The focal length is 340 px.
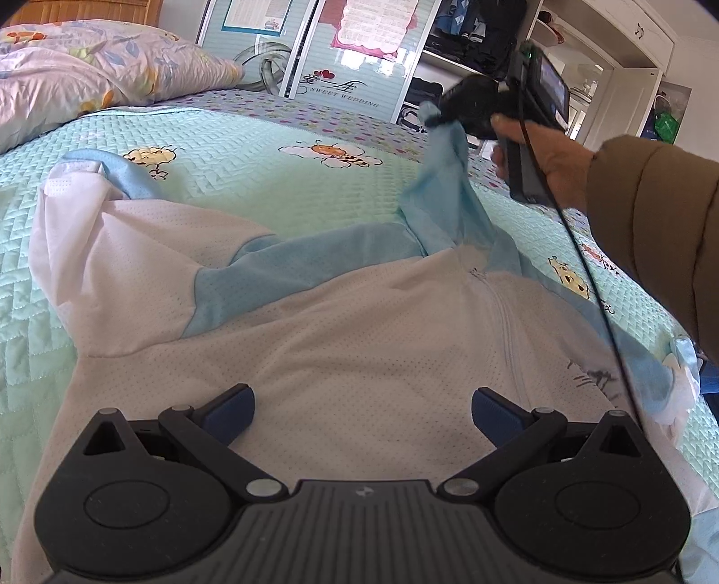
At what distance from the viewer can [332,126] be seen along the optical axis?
0.804m

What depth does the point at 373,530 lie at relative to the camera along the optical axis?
1.93 inches

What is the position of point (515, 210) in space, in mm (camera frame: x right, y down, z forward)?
(301, -198, 599)

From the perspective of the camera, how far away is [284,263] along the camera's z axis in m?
0.208

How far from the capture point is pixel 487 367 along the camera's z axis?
0.196 meters

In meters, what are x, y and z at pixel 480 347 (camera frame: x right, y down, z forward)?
(0.076, 0.024, 0.209)

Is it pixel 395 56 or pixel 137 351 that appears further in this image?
pixel 395 56

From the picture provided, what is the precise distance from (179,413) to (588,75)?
374.6 centimetres

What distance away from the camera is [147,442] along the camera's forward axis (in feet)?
0.252

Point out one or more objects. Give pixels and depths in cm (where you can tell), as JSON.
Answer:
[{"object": "mint quilted bedspread", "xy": [269, 189], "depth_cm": 32.7}, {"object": "white mesh jacket", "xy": [359, 341]}]

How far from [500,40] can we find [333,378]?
2.575 m

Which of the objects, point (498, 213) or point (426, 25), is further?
point (426, 25)

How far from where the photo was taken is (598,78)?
2056mm

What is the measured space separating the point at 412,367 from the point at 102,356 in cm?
15.9

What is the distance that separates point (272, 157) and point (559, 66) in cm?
319.9

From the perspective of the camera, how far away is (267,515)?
5.1 cm

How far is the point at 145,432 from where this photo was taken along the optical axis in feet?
0.254

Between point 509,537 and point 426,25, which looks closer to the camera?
point 509,537
